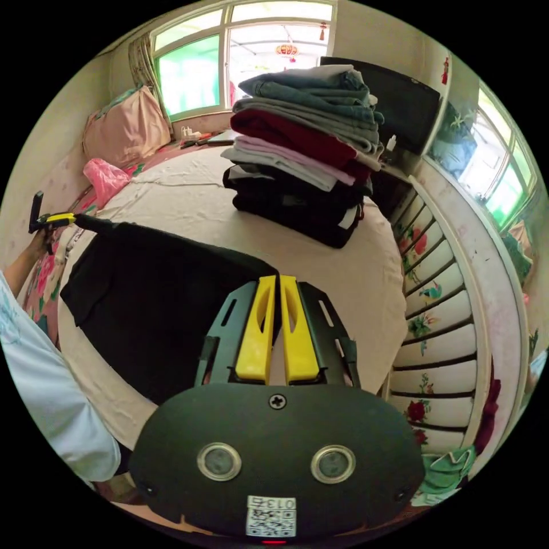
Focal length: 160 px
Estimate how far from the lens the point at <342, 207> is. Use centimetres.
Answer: 28.5
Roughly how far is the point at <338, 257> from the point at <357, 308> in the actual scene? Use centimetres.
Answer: 12.2
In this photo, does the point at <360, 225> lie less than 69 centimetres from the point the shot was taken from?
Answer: yes
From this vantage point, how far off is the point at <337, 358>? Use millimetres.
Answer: 64
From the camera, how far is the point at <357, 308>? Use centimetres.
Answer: 28.5
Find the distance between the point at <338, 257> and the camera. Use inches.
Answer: 13.4
